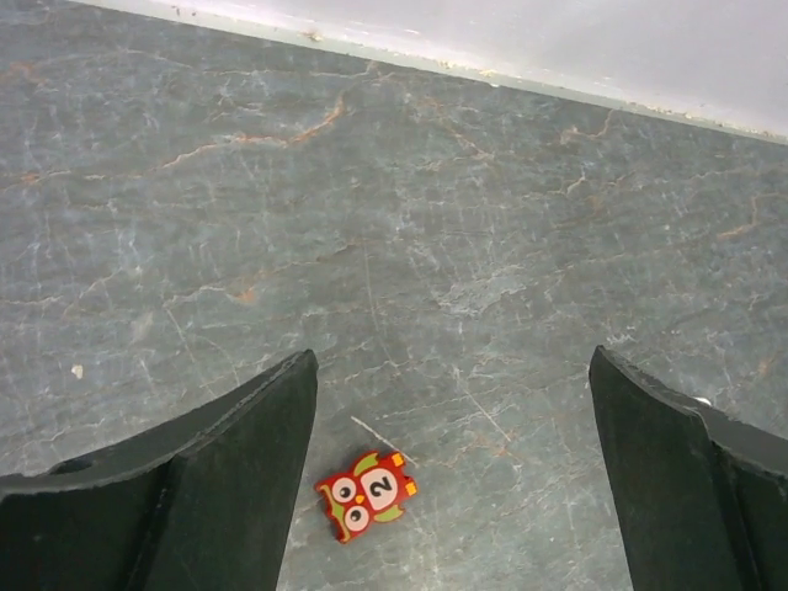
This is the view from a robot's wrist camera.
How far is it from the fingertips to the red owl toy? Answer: ~297 mm
